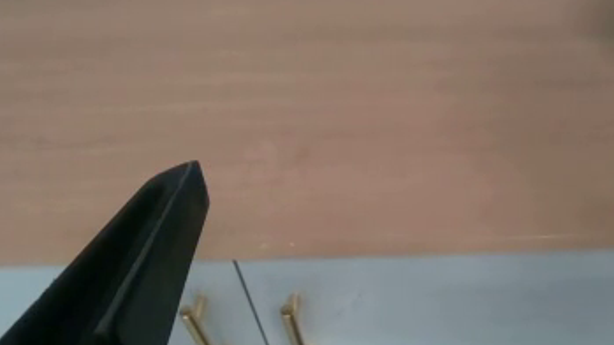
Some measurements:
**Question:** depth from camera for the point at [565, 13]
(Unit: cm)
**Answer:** 57.8

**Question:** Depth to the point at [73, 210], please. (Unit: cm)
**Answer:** 45.8

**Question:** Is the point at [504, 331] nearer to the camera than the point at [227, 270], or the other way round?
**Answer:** point at [227, 270]

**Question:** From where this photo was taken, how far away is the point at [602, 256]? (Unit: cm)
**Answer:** 38.7

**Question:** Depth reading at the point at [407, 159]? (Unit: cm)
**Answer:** 45.6

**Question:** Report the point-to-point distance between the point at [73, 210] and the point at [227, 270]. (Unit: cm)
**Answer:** 12.9

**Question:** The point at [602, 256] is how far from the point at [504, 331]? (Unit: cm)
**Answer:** 15.7

